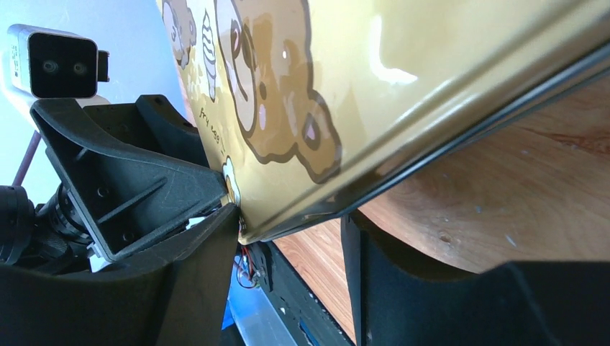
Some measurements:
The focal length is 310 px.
I want to know how far the spot at column 255, row 27 is from the spot at column 583, row 236. Use cm. Say it as you would aloud.
=> Eleven centimetres
Am I right that the spot at column 586, row 185 is closer to the camera than the spot at column 492, row 257, or not?
=> Yes
how much further is the spot at column 152, row 117 than the spot at column 583, row 236 from the cam
Use cm. Say it as you would aloud.
=> Thirteen centimetres
How far is the spot at column 526, row 252 from where the picture was taken (cm)? Say it as you would aloud.
=> Ten centimetres
I'm wondering how far the spot at column 152, row 117 is from the spot at column 563, row 231. Use cm. Say it as you would aloud.
=> Twenty-three centimetres
Give me the direct distance from the spot at column 586, row 185 to the spot at column 492, row 257. Use cm. Say it as you would aloud.
=> Four centimetres
